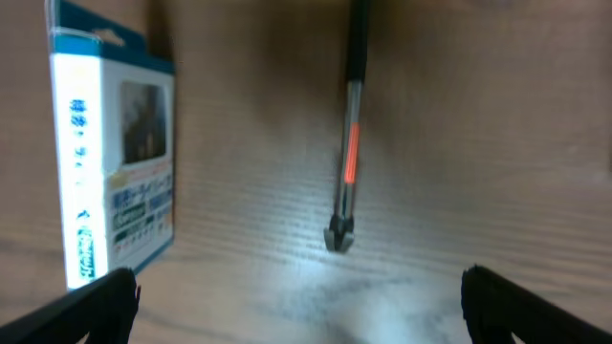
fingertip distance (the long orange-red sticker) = 10.7 centimetres
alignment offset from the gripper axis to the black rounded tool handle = 3.3 centimetres right; 7.3 centimetres up
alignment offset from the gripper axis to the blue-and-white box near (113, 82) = 9.4 centimetres left; 4.6 centimetres up
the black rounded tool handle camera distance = 18.8 centimetres
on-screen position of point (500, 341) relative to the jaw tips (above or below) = below
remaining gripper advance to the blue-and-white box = 8.2 centimetres
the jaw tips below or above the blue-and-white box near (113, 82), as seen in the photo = below
